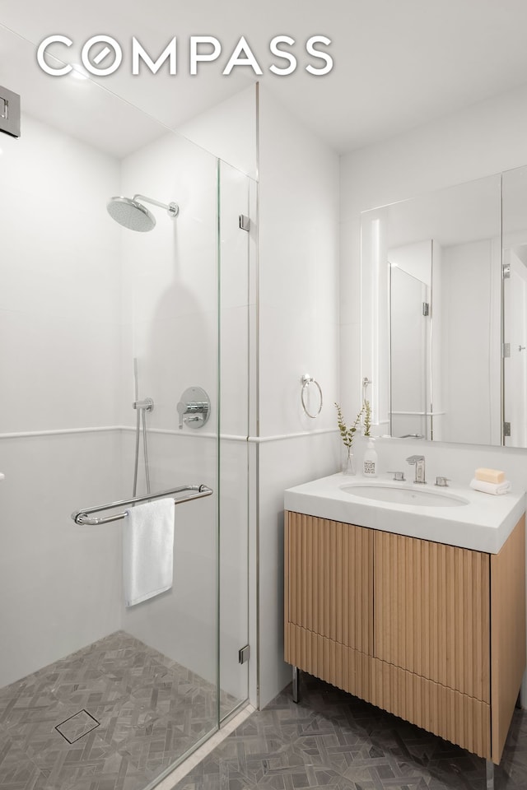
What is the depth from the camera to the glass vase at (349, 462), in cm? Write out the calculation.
Opposite edges: (349, 448), (349, 474)
True size across the view ~ 13.3 cm
Size in pixels = 474 - 448 = 26 px
Focal length ~ 450 px
Distance = focal length * true size / size in pixels = 450 * 13.3 / 26 = 230.2 cm
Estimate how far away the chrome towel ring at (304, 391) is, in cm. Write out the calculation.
Opposite edges: (308, 374), (309, 418)
True size across the view ~ 20.7 cm
Size in pixels = sqrt((309 - 308)**2 + (418 - 374)**2) = 44 px
Distance = focal length * true size / size in pixels = 450 * 20.7 / 44 = 211.7 cm
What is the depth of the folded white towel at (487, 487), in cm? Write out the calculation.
Opposite edges: (469, 486), (510, 488)
True size across the view ~ 16.2 cm
Size in pixels = sqrt((510 - 469)**2 + (488 - 486)**2) = 41 px
Distance = focal length * true size / size in pixels = 450 * 16.2 / 41 = 177.8 cm
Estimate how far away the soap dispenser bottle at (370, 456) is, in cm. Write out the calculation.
Opposite edges: (371, 437), (369, 476)
True size across the view ~ 19.1 cm
Size in pixels = sqrt((371 - 369)**2 + (476 - 437)**2) = 39 px
Distance = focal length * true size / size in pixels = 450 * 19.1 / 39 = 220.4 cm
